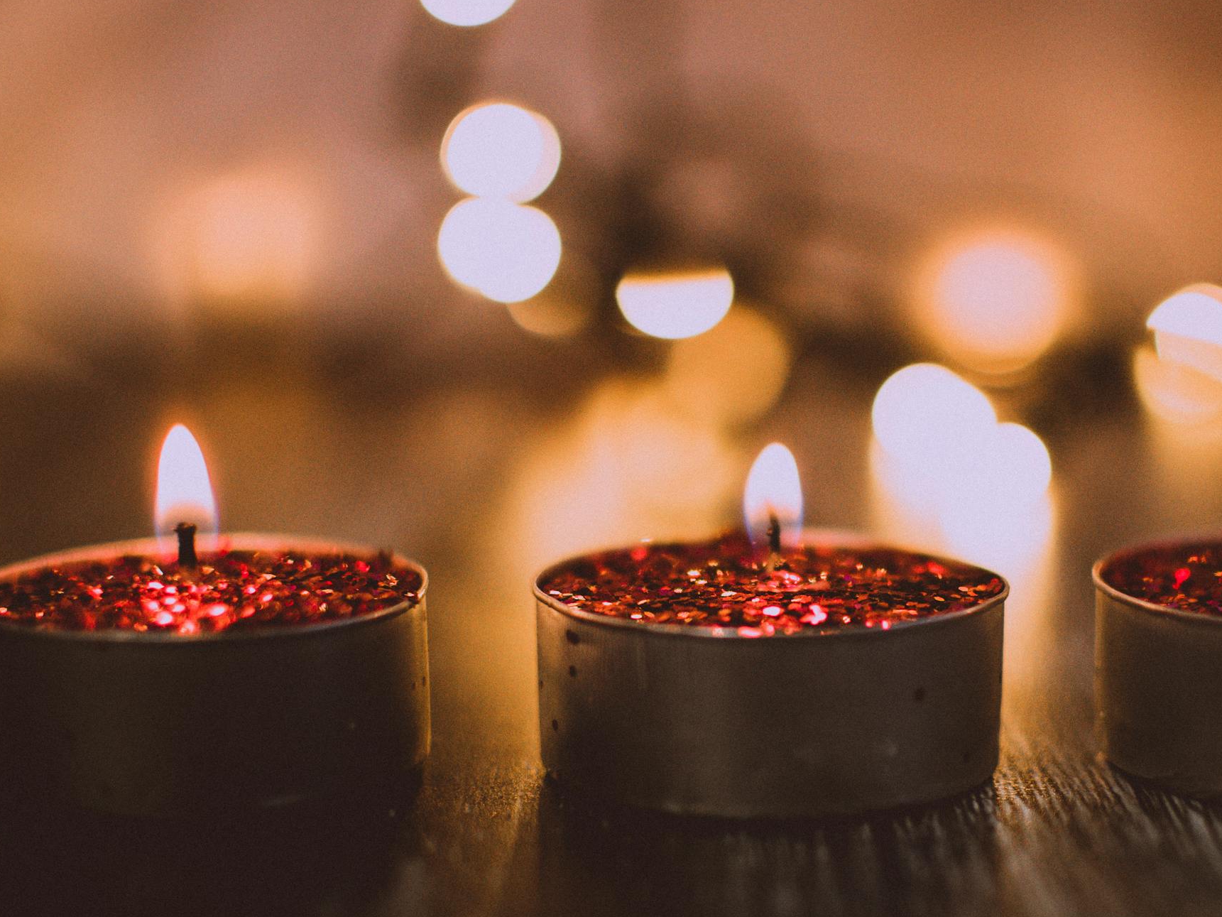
How long is the metal candle holder rim near x=735, y=632 in reality? Measure in m. Reply in plain English.
close to 0.038 m
Planning a pinch grasp on the lit tea light candle near x=770, y=670: how wide is it? Measure in m. Reply in plain English.
Around 0.038 m across.
I'd like the distance from the camera to the candle cup side wall near x=197, y=714. Measure in m. Reply in plain English.
About 0.171 m from the camera.
